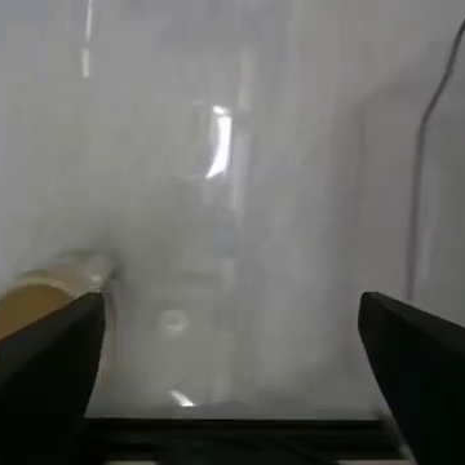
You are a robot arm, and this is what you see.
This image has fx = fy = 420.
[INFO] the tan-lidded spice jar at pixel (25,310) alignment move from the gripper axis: 8.4 centimetres to the left, then 3.6 centimetres down
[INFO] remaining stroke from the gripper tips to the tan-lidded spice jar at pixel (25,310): 6.1 centimetres
